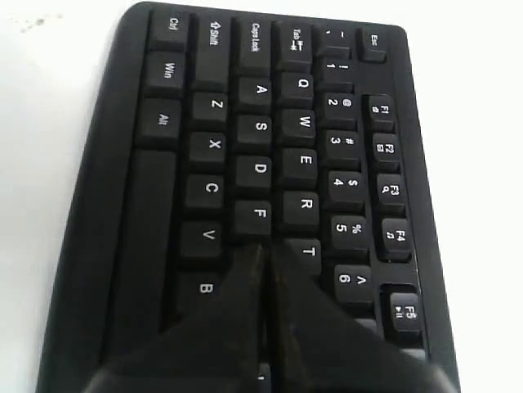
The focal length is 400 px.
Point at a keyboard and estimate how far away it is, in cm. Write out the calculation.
Pixel: (246, 127)
Edges: (73, 198), (428, 190)
Apparent size = √((428 - 73)² + (198 - 190)²) = 355 px
True size ≈ 14.6 cm
Depth = focal length · true size / apparent size = 400 · 14.6 / 355 = 16.5 cm
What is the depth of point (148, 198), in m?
0.154
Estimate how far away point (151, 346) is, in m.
0.063
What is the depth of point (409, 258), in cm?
16.1
